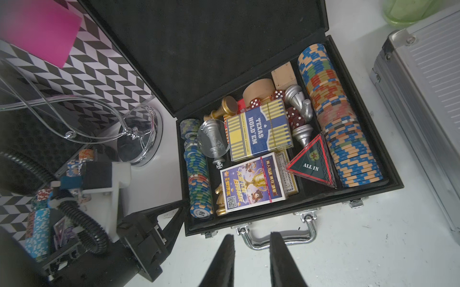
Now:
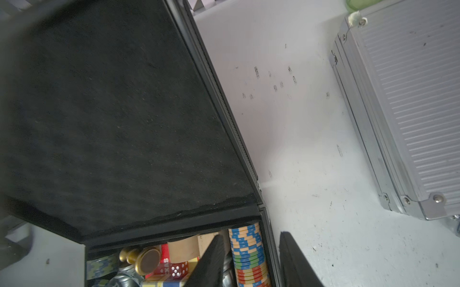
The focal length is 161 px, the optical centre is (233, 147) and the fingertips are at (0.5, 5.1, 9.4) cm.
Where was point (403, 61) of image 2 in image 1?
out of view
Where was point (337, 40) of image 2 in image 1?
[380, 58]
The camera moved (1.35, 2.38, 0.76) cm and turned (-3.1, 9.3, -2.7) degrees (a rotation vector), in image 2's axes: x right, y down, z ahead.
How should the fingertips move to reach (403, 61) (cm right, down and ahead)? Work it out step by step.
In image 1: out of view, so can't triangulate
Depth by eye: about 14.9 cm
Right of the camera: about 15.7 cm
Down from the camera: about -7.5 cm
Offset = (right, down, depth) - fingertips = (15.7, -7.5, 14.9) - (0.5, 5.1, 9.4) = (15.2, -12.6, 5.5) cm
Would closing now pinch that exact spot? no
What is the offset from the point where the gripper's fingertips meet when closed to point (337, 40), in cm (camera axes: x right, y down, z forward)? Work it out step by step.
In image 1: (380, 58)
Lens distortion: small, but non-square pixels can throw off triangulation
Depth by eye: about 20.4 cm
Right of the camera: about 13.1 cm
Down from the camera: about -12.8 cm
Offset = (right, down, depth) - fingertips = (13.1, -12.8, 20.4) - (0.5, 5.1, 9.4) = (12.6, -17.9, 11.0) cm
Would closing now pinch that exact spot? no
